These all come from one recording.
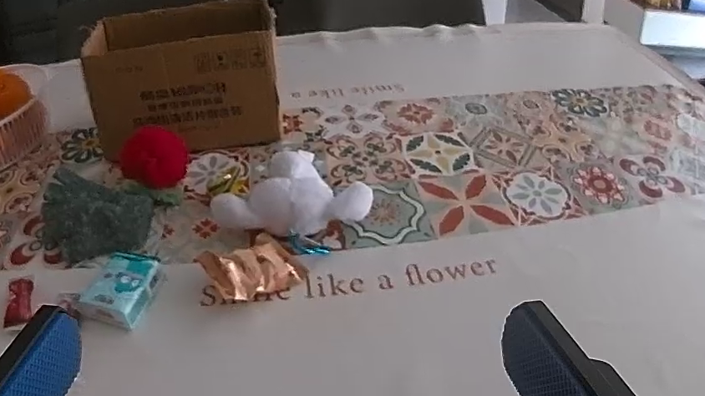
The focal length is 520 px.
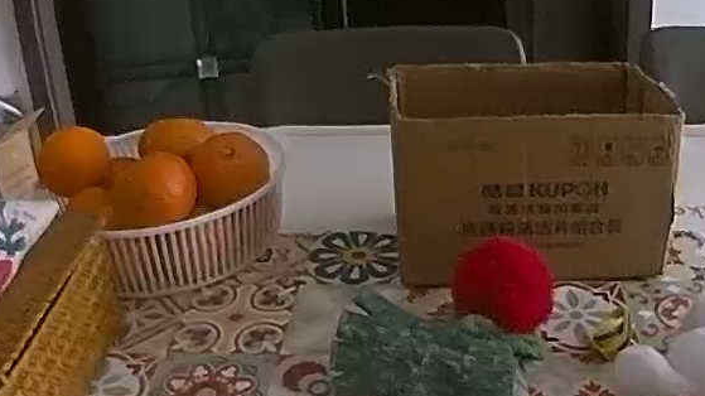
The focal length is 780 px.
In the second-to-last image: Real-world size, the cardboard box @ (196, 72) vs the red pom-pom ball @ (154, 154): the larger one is the cardboard box.
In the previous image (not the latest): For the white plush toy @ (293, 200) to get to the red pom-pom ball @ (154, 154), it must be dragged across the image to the left.
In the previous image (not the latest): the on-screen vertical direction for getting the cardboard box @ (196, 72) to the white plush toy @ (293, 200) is down
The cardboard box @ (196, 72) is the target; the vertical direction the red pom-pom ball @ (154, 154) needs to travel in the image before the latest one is up.
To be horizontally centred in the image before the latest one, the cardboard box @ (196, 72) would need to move right.
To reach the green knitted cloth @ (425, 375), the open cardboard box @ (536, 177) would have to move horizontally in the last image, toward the left.
